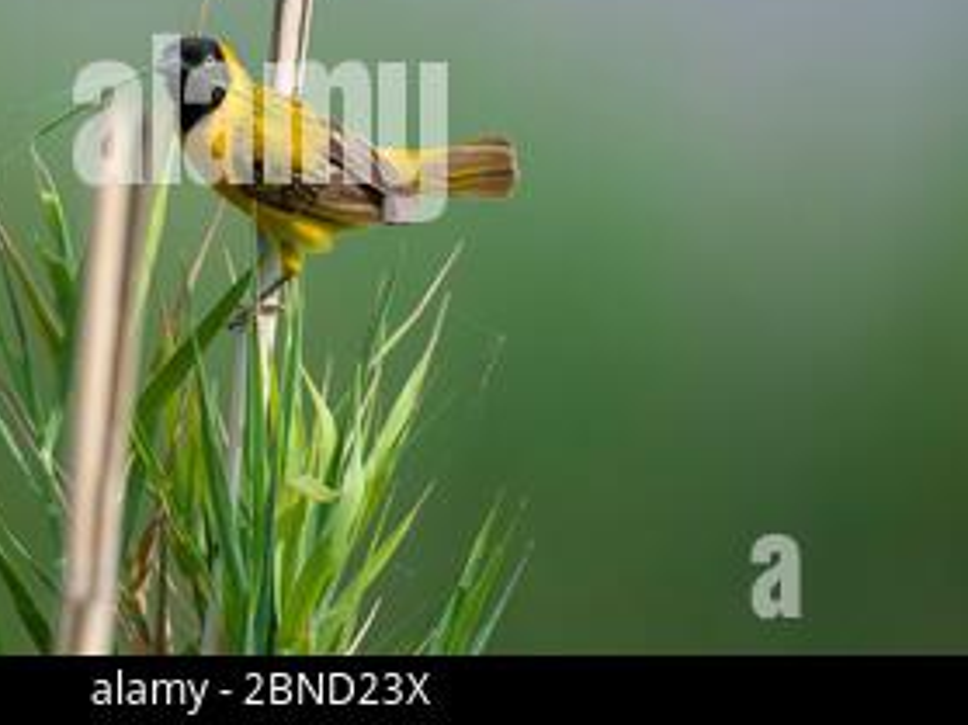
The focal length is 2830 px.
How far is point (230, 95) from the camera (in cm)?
101.5
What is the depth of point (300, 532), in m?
0.828
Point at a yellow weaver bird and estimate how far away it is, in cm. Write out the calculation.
Position in the image: (310, 157)
Edges: (182, 116), (504, 195)
Apparent size = √((504 − 182)² + (195 − 116)²) = 332 px
Actual size ≈ 12.2 cm
Distance = focal length × actual size ÷ apparent size = 2830 × 12.2 ÷ 332 = 104.0 cm
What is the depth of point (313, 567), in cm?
81.4
